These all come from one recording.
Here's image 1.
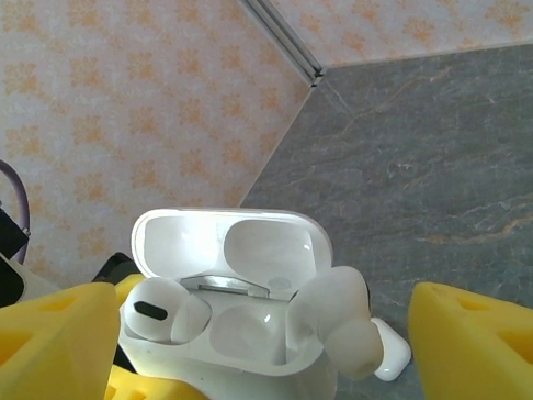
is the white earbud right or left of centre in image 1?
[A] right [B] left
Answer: B
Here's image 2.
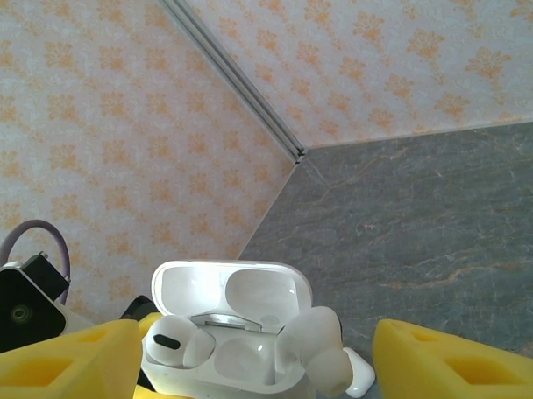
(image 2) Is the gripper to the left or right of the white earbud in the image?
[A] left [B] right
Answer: B
